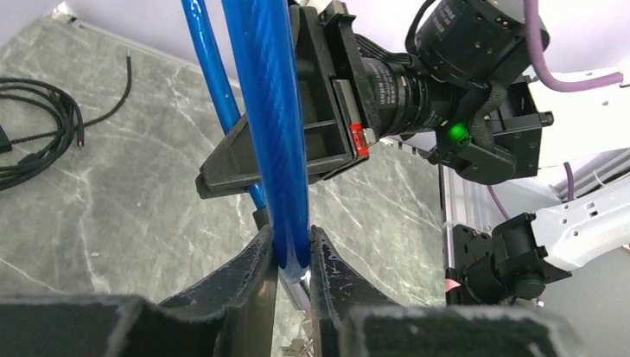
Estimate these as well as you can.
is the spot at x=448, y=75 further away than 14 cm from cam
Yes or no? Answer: Yes
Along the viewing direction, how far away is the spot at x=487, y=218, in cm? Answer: 65.2 cm
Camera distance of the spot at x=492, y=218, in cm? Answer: 65.7 cm
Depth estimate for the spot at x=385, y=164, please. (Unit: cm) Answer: 64.7 cm
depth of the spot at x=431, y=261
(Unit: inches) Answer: 22.0 in
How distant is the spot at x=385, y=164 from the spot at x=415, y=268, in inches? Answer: 7.4 in
